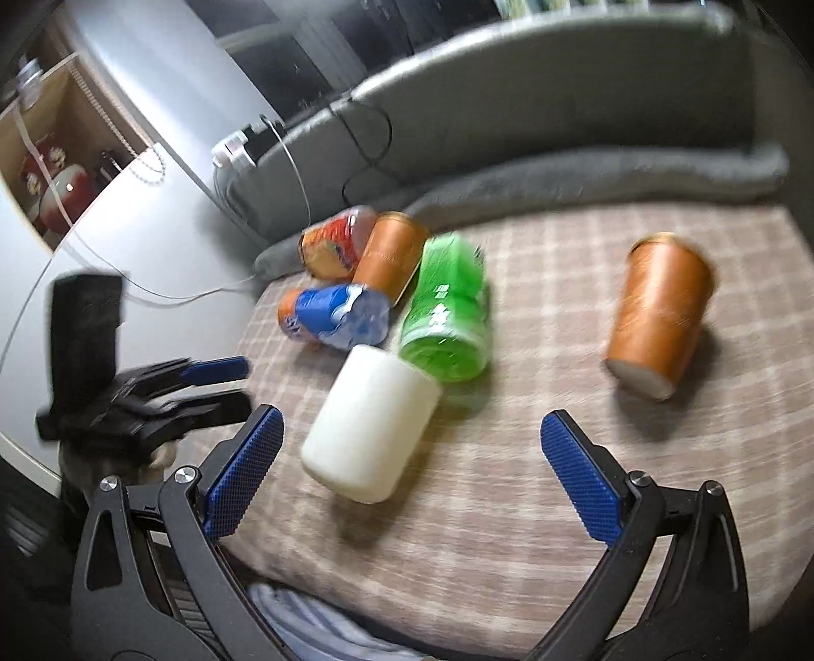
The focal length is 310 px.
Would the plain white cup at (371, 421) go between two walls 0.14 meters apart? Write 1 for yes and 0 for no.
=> 1
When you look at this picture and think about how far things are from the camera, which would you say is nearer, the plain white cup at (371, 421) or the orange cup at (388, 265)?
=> the plain white cup
